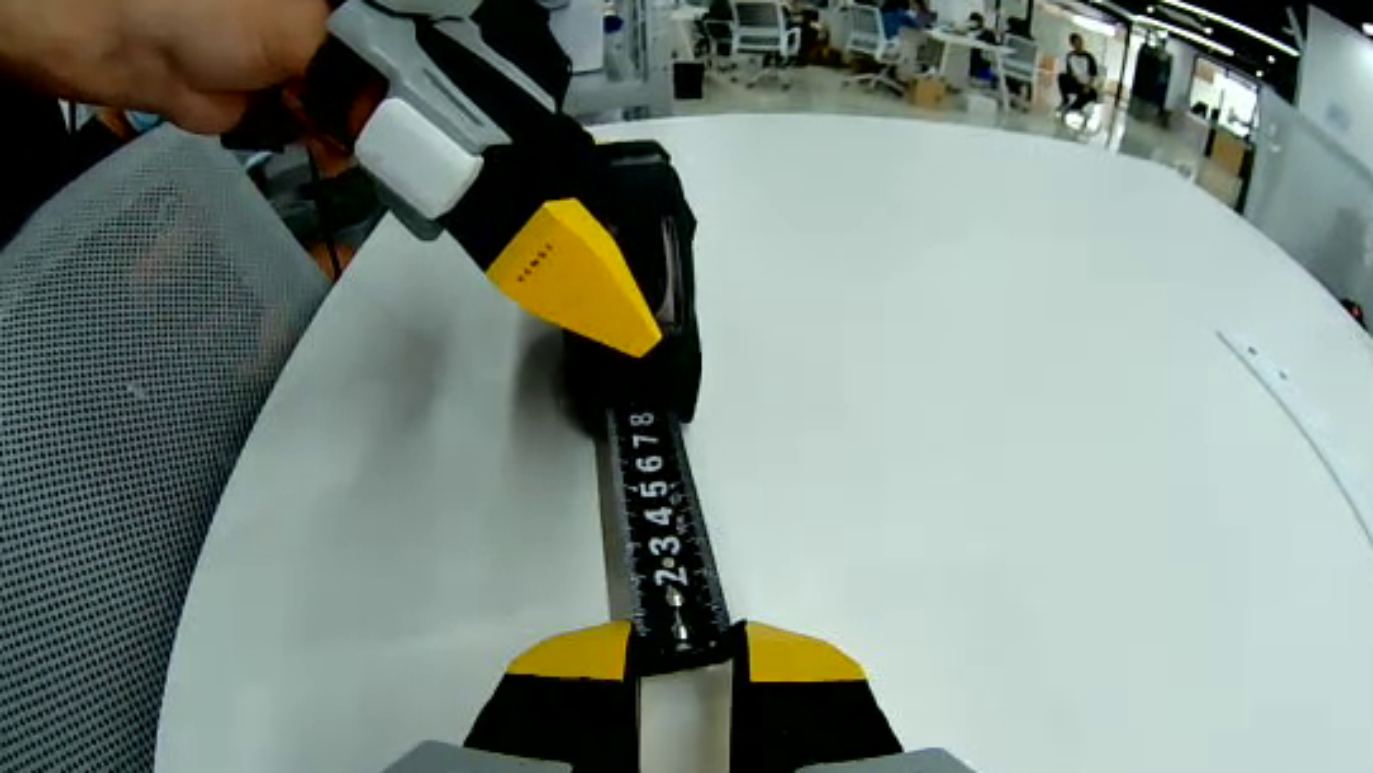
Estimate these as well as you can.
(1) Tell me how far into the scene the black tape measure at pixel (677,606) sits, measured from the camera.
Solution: 11.6 cm
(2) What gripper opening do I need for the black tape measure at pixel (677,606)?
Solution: 2.2 cm
